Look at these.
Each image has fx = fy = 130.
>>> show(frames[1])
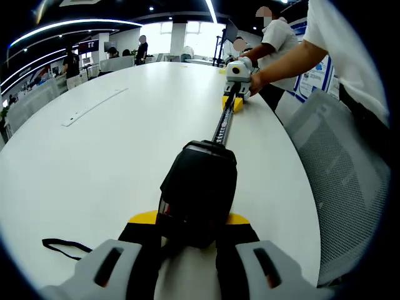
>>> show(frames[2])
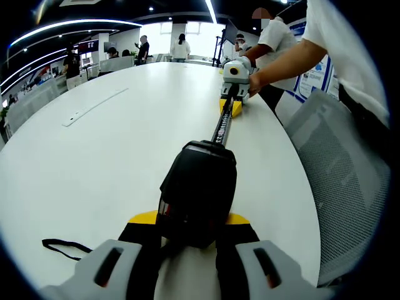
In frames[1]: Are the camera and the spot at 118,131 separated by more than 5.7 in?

Yes

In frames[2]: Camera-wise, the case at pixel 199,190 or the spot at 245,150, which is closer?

The case at pixel 199,190 is closer to the camera.

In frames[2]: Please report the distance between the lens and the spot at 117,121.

About 9.9 in.

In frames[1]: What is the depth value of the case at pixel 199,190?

Estimated at 2.8 in.

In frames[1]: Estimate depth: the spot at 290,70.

Looks like 11.7 in.

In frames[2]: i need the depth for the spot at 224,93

It's about 13.3 in away.

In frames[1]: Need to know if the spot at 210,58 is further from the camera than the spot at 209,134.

Yes

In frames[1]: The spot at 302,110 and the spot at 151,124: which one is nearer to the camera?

The spot at 151,124, it seems.

